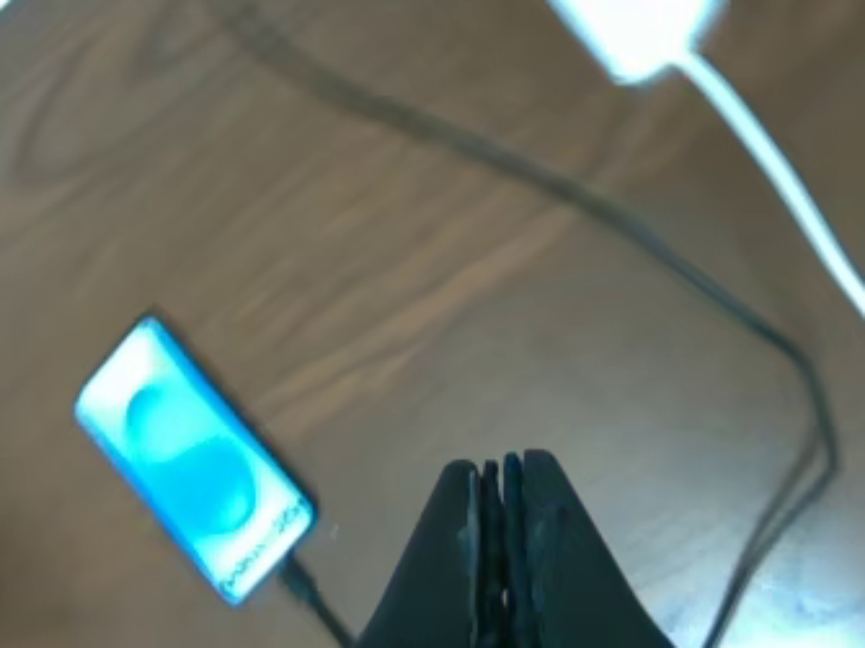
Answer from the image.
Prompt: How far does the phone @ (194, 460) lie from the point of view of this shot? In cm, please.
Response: 47.8cm.

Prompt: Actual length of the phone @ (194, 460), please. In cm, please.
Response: 16.1cm.

